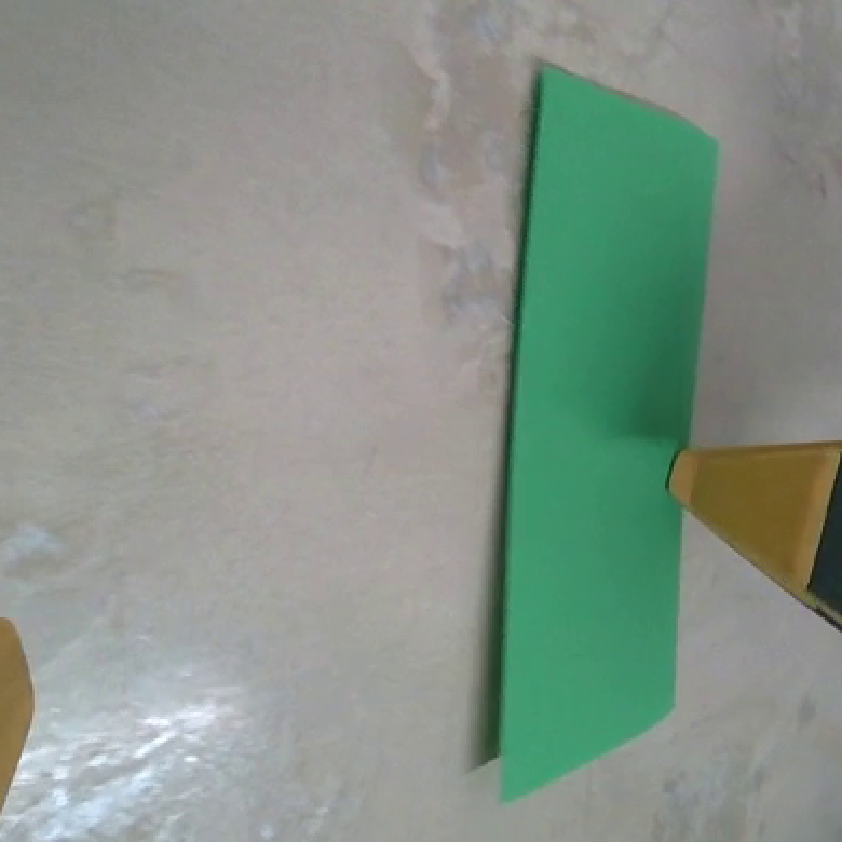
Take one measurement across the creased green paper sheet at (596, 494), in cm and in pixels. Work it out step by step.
Actual size ≈ 21.0 cm
Edge pixels: (575, 768), (627, 99)
Size in pixels = √((627 − 575)² + (768 − 99)²) = 671 px
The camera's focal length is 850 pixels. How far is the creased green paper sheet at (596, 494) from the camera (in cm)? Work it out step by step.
Depth = focal length × actual size ÷ size in pixels = 850 × 21.0 ÷ 671 = 26.6 cm
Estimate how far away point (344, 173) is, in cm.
18.2
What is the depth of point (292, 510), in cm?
17.8
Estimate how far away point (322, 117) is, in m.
0.177
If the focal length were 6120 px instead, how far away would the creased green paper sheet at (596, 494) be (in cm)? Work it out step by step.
Depth = focal length × actual size ÷ size in pixels = 6120 × 21.0 ÷ 671 = 191.5 cm
